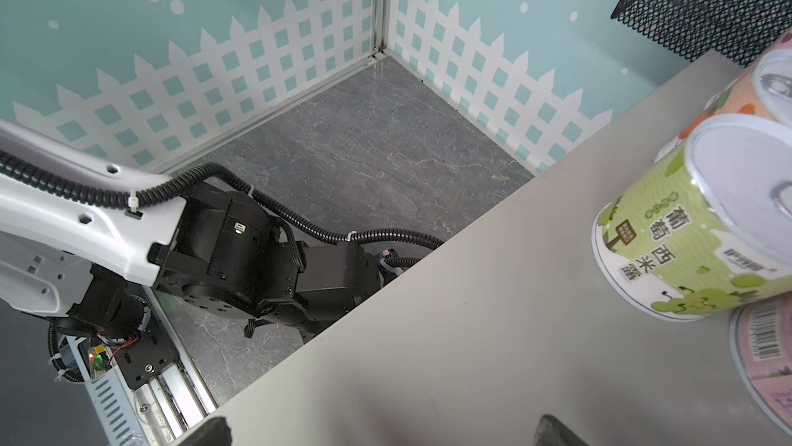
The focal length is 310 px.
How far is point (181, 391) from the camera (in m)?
0.457
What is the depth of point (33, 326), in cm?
48.0
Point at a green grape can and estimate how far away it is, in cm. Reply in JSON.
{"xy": [715, 235], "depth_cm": 12.4}
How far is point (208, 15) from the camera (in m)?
0.557
